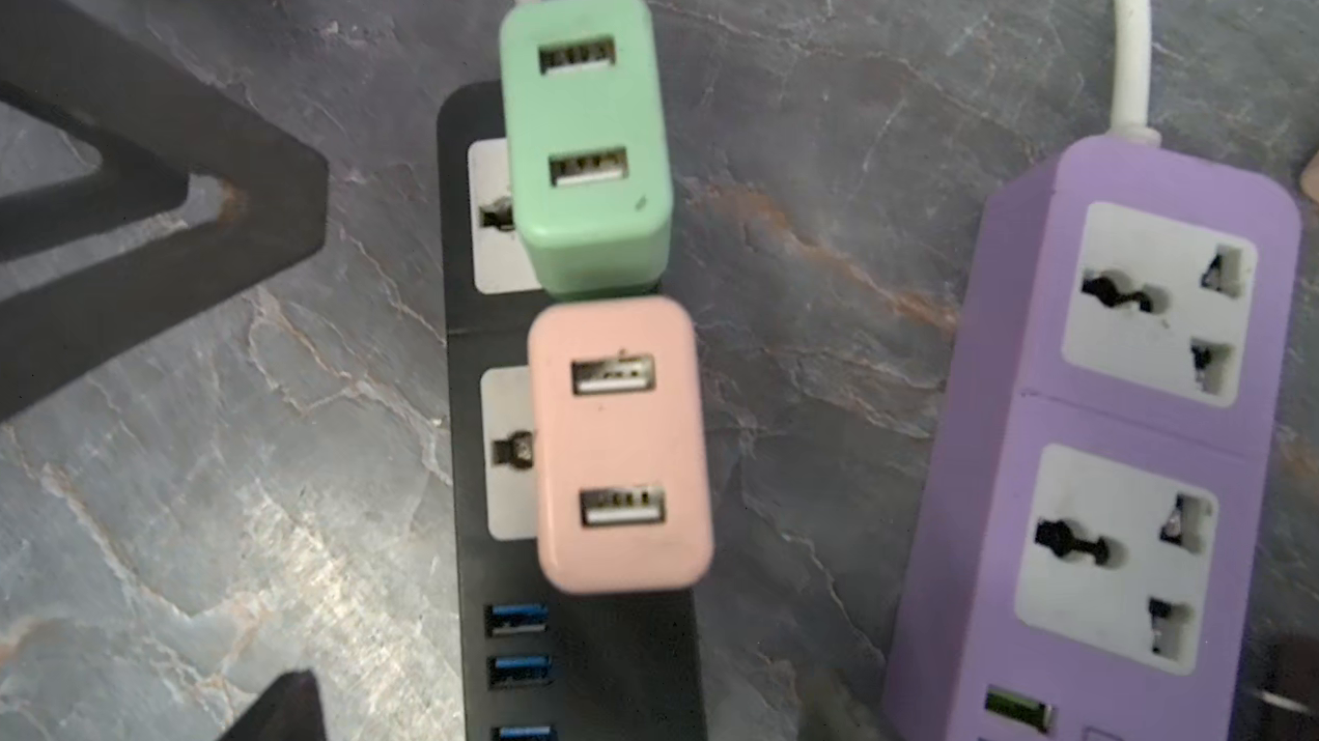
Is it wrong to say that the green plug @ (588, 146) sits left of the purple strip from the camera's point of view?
No.
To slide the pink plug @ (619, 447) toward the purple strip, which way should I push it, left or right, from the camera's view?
Right.
